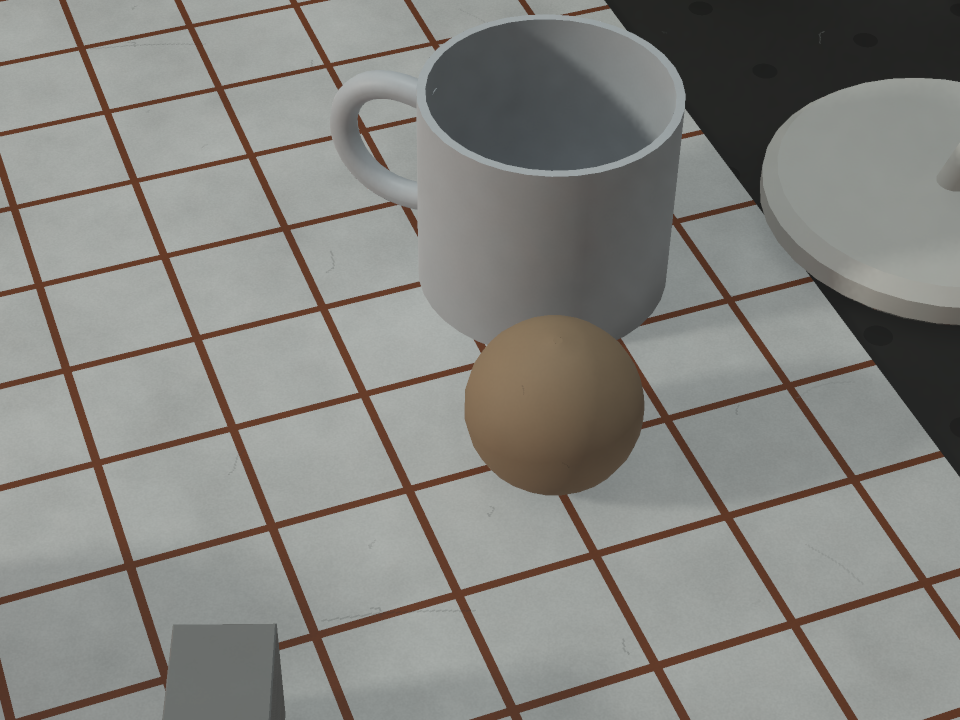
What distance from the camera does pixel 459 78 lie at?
673 millimetres

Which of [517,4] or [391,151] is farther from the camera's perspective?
[517,4]

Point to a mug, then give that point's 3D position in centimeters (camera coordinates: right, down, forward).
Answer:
[532,219], at (1.7, -4.5, 62.3)

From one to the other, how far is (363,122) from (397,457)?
0.179 metres

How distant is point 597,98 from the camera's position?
27.17 inches

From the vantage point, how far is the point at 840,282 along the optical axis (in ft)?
2.230

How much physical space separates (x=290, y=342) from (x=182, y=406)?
0.151 ft

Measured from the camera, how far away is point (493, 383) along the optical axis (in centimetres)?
58.9

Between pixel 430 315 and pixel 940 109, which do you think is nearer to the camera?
pixel 430 315

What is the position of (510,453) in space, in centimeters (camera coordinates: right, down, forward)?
(0.9, 2.8, 58.8)

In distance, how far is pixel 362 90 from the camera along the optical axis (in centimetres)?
66.6

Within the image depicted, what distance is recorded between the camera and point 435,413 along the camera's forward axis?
64.5 centimetres

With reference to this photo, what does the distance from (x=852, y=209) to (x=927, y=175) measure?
0.119 feet

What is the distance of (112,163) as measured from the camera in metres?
0.737

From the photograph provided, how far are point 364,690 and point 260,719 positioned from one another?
6.4 centimetres

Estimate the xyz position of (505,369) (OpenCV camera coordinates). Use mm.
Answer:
(8, 3, 588)

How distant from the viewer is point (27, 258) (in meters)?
0.697

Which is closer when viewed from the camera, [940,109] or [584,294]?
[584,294]
